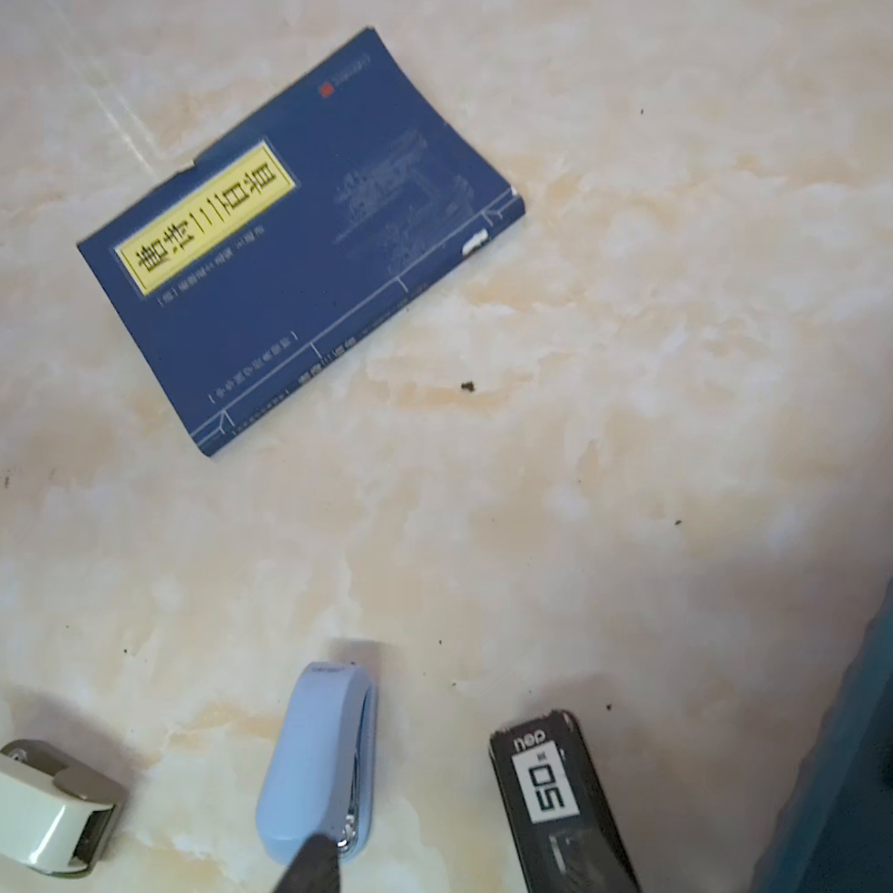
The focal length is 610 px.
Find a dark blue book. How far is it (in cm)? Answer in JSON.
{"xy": [334, 205], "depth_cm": 30.2}
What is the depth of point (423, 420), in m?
0.268
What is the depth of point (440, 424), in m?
0.265
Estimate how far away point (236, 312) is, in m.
0.293
